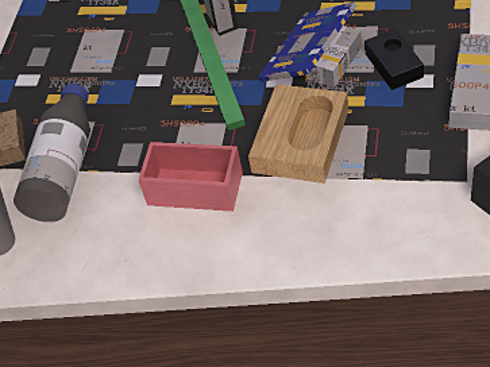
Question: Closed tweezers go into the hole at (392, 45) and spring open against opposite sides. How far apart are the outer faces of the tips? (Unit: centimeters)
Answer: 1.9 centimetres

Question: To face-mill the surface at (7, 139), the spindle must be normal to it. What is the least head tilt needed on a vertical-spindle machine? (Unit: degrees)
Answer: 1°

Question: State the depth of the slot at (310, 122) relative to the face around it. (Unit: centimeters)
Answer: 2.1 centimetres

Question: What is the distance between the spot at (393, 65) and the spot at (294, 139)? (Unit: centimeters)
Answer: 13.5 centimetres

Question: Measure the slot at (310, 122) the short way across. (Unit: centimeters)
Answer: 3.6 centimetres

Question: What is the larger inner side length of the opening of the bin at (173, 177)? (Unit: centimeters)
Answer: 8.4 centimetres

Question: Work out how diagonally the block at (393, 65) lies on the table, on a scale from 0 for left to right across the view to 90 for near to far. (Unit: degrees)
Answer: 68°

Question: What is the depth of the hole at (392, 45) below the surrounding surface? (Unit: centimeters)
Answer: 0.7 centimetres

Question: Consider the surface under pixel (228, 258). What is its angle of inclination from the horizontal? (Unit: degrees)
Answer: 0°

